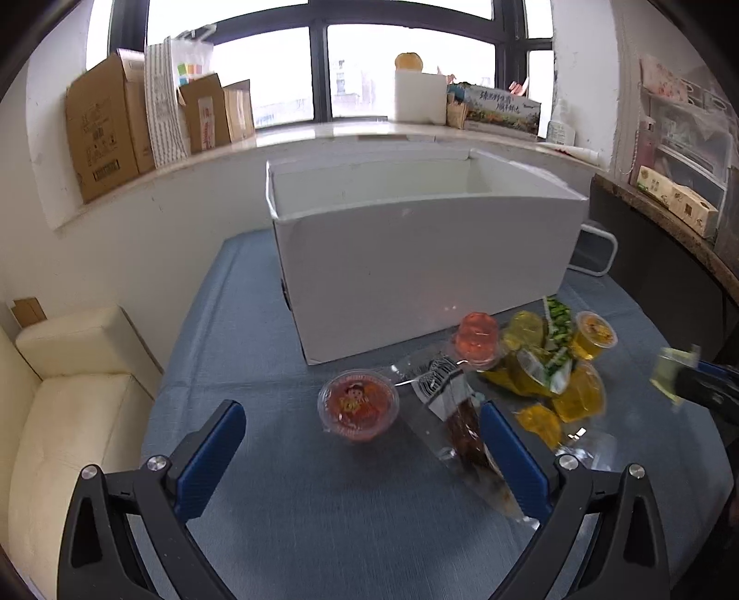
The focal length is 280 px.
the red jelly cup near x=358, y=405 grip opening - 47 millimeters
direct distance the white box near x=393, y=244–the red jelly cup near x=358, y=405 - 97 millimeters
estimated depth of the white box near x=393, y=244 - 167 millimeters
